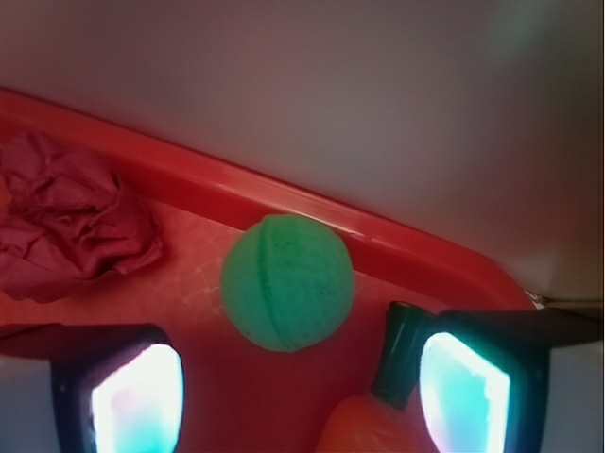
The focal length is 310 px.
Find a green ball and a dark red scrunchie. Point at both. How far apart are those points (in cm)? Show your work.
Green ball: pixel (288, 282), depth ≈ 8.3 cm
Dark red scrunchie: pixel (66, 222), depth ≈ 9.2 cm
Gap across the image ≈ 7.0 cm
Depth gap = 9.2 − 8.3 = 0.9 cm
Total distance = √(gap across the image² + depth gap²) = √(7.0² + 0.9²) = 7.1 cm
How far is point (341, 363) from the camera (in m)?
0.116
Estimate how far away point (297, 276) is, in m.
0.083
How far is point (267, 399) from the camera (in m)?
0.112
